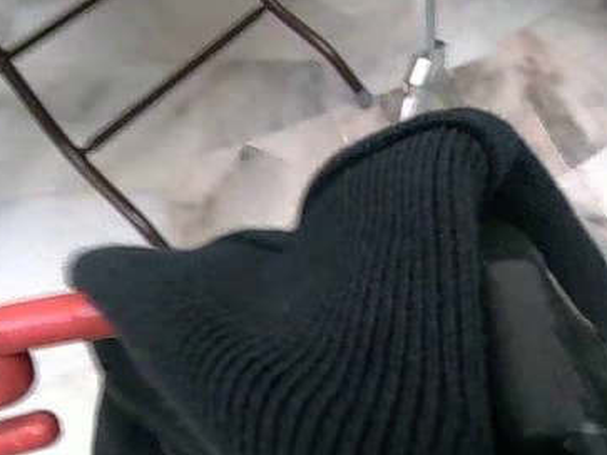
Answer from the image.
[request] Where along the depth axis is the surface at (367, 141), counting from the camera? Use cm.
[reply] 8.5
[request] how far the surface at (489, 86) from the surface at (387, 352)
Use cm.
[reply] 118.1
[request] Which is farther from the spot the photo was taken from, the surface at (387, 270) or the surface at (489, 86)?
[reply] surface at (489, 86)
